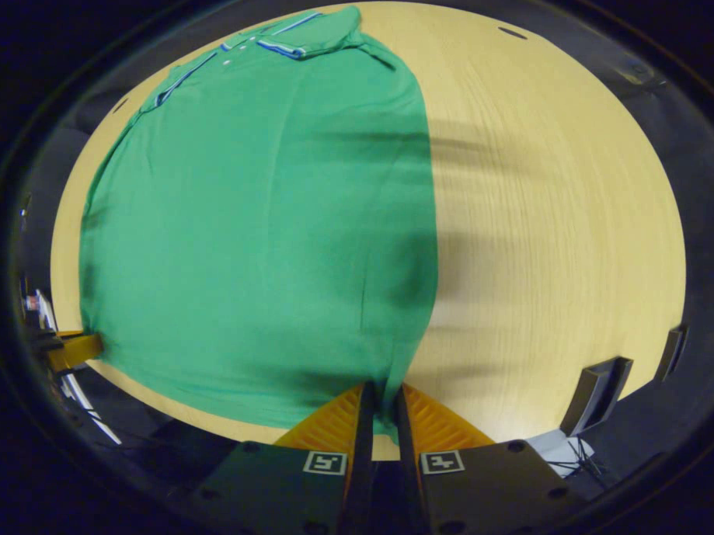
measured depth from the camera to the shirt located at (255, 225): 13cm.
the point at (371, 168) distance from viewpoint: 13cm.
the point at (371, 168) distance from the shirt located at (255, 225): 7cm.
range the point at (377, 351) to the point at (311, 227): 8cm.
